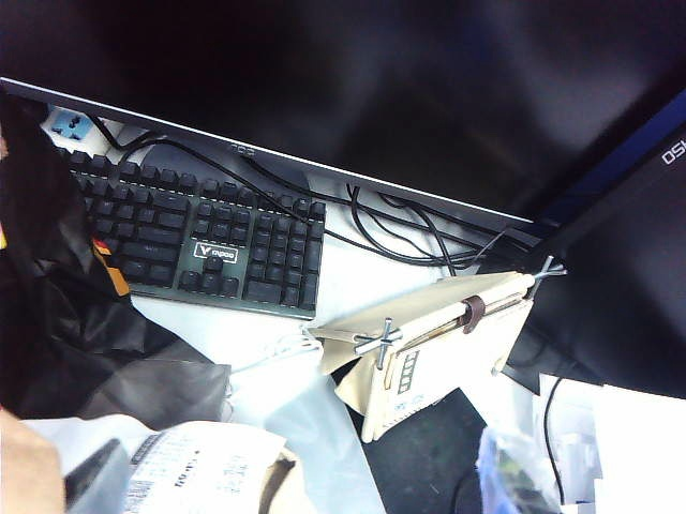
Input: What depth would a depth sensor at the camera report for pixel x=577, y=156? Roughly is fine.
Output: 436 millimetres
Input: Could you estimate how much farther pixel x=291, y=207 is from the camera than pixel x=552, y=64? Roughly is fine.
Output: 191 millimetres
Input: How far is pixel x=212, y=233 from me, looking through this camera? Roughly is fine.
Output: 508 millimetres
Input: Quick sanity check: pixel x=262, y=179 more than 1000 millimetres out from the camera?
Output: no
Input: Give me the depth of pixel x=407, y=421. Roughly is fine.
Output: 526 millimetres
Input: Please tell me the depth of pixel x=297, y=285 as seen from the camera. Roughly is fine.
Output: 516 millimetres
